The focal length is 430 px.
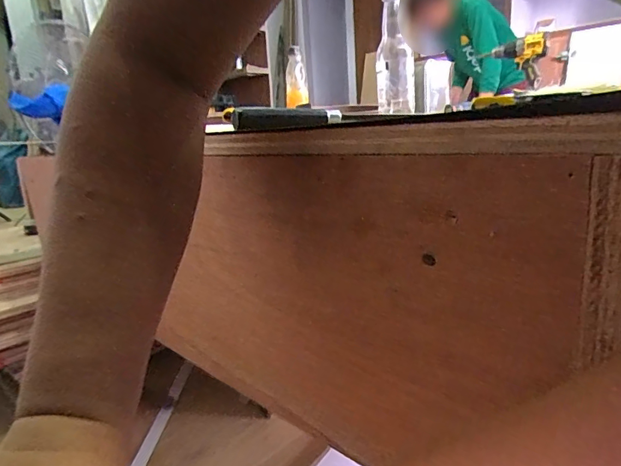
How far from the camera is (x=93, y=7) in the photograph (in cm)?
169.8

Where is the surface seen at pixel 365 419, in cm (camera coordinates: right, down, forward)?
(4.0, 13.7, 31.6)

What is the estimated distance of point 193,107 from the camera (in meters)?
0.294

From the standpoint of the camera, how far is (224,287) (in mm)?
399

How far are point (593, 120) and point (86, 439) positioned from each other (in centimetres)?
26.8

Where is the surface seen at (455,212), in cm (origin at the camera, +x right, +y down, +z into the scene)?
(7.8, -1.1, 23.4)

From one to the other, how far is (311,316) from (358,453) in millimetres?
111

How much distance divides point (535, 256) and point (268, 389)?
277 millimetres

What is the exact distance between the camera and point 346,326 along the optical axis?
31.0cm

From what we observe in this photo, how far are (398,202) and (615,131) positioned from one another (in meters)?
0.110

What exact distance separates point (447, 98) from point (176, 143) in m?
1.779

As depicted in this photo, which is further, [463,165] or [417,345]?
[417,345]

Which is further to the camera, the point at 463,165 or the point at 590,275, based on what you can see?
the point at 463,165

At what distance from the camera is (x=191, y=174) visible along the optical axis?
0.296 meters

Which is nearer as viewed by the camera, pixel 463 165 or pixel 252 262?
pixel 463 165

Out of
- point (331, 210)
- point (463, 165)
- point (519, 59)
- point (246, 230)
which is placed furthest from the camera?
point (519, 59)

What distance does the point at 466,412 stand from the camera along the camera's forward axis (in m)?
0.250

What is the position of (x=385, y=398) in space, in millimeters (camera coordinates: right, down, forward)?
(51, 113, 295)

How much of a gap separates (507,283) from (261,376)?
25.6cm

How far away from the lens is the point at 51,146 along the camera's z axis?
3.683ft

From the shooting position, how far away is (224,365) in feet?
1.485

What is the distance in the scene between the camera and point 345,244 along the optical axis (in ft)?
0.959

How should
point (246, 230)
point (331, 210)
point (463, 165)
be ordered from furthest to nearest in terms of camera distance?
point (246, 230), point (331, 210), point (463, 165)
